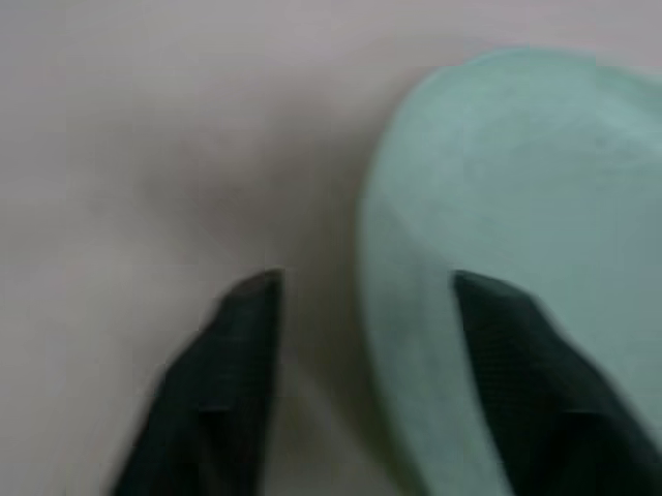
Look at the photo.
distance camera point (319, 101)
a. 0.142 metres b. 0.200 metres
a.

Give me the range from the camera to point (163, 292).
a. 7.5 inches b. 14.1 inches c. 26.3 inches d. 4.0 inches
d.

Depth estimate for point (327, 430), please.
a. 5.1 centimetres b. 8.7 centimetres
b.

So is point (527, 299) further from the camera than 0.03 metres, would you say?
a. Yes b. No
a.

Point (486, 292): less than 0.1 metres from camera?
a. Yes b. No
a.

